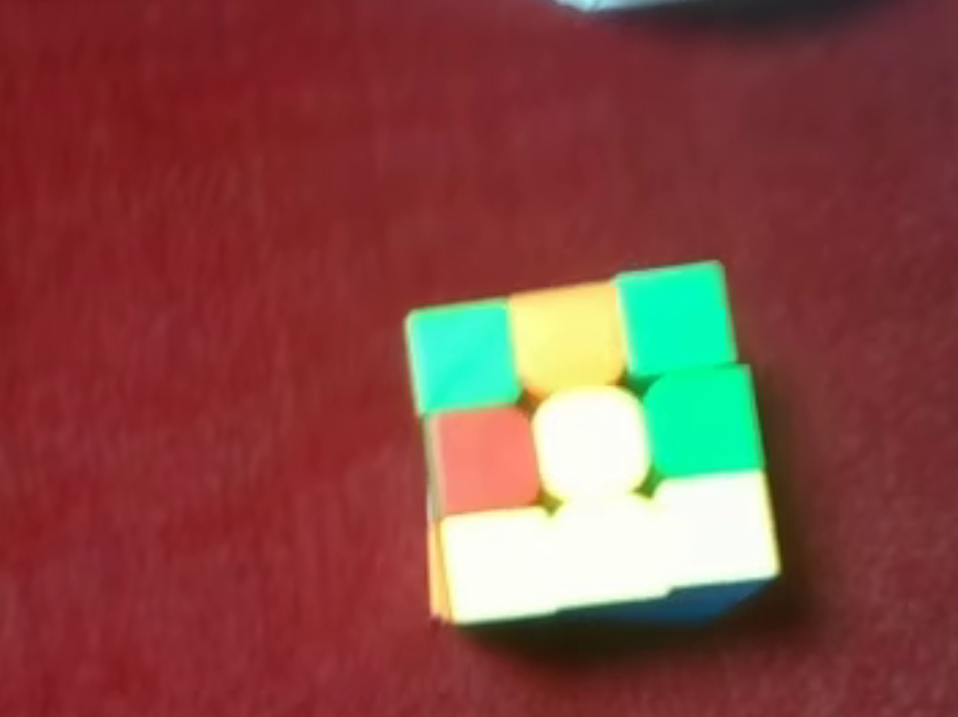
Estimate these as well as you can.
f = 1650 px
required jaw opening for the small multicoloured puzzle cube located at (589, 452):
0.055 metres
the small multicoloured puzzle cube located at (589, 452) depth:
0.278 metres
